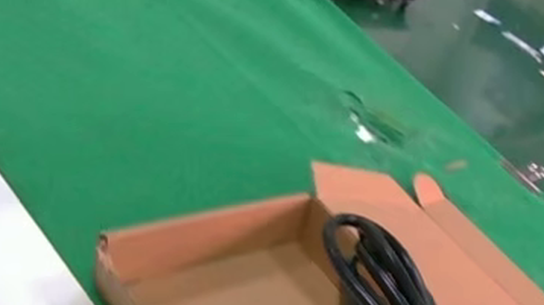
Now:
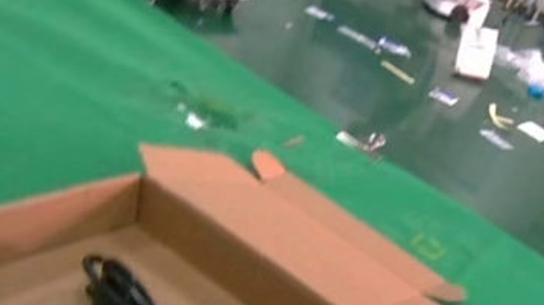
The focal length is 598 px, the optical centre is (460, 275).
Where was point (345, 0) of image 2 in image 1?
[512, 3]
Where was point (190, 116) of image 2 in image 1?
[361, 128]
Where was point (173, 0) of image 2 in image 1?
out of view
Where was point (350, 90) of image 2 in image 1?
[505, 96]
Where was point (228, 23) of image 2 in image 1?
[401, 20]
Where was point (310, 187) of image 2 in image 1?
[466, 217]
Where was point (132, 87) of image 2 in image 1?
[313, 94]
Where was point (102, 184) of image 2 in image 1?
[274, 202]
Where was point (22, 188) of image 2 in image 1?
[202, 192]
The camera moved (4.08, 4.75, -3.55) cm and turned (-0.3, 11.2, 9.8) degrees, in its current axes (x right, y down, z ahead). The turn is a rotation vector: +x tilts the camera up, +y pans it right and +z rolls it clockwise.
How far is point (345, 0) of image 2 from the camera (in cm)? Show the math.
Same point in image 1: (512, 3)
Lens distortion: small
Without the rotation = (512, 3) rotated by (0.3, -11.2, -9.8) degrees = (347, 2)
Disparity in x = 347 - 345 = 2 px, too small to triangulate
Depth ~ 453.1 cm
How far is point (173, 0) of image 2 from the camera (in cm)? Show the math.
Same point in image 1: out of view, so can't triangulate
Depth ~ 297.2 cm
